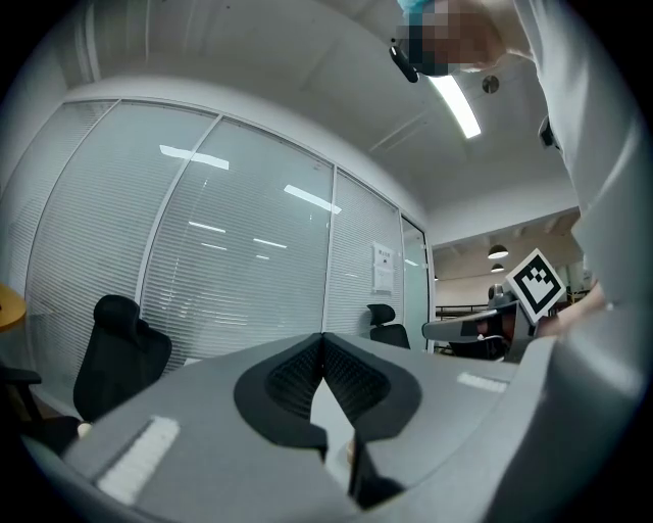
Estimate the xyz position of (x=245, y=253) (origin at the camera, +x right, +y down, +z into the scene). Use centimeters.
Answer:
(-44.9, -3.6, 82.1)

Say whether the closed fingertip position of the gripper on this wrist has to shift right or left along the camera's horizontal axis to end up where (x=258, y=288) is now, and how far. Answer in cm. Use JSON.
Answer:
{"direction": "left", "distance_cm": 38.2}

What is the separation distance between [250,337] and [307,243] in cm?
69.0

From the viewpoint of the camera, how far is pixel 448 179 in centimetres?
239.3

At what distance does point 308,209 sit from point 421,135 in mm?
2405

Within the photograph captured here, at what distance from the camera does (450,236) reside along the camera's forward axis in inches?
87.93

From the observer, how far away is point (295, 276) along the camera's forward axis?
970 mm

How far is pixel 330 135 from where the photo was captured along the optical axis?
1454 mm

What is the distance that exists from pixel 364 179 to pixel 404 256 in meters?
1.057

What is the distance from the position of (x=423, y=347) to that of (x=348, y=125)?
3.473 meters

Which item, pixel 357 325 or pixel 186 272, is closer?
pixel 186 272

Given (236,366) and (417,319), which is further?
(417,319)

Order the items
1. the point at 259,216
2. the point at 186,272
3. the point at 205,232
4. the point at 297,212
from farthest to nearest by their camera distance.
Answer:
the point at 297,212, the point at 259,216, the point at 205,232, the point at 186,272

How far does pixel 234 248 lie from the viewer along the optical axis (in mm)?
790

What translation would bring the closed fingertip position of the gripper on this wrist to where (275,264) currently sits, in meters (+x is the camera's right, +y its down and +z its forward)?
(-0.302, -0.029, 0.803)

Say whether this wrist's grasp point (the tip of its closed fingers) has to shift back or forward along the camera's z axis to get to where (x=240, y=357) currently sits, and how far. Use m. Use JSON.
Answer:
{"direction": "back", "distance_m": 0.039}

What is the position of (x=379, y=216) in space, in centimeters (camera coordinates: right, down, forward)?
(61.0, -49.2, 162.8)

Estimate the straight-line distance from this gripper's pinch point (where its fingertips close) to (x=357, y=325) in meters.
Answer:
1.213

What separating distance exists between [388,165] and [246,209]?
2.256m

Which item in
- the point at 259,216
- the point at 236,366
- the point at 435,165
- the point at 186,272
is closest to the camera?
the point at 236,366

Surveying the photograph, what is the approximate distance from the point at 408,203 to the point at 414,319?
69.34 inches

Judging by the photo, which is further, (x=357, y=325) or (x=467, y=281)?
(x=467, y=281)

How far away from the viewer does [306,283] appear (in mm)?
1004

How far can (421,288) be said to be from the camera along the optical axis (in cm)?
209.8

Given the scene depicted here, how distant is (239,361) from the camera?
0.220 feet

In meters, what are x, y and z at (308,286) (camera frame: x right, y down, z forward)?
(-0.104, 0.176, 1.009)

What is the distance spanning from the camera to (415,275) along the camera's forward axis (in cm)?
201.3
